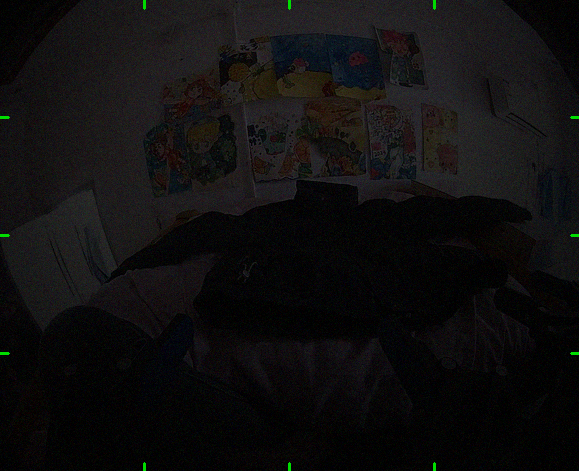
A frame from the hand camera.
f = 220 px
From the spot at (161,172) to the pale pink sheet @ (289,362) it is 110cm.
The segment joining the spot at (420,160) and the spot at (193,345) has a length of 116cm.
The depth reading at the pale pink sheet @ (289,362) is 23cm.
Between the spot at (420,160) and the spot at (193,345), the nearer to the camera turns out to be the spot at (193,345).
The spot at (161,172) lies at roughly 96cm from the camera.
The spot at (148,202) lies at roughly 102cm from the camera.
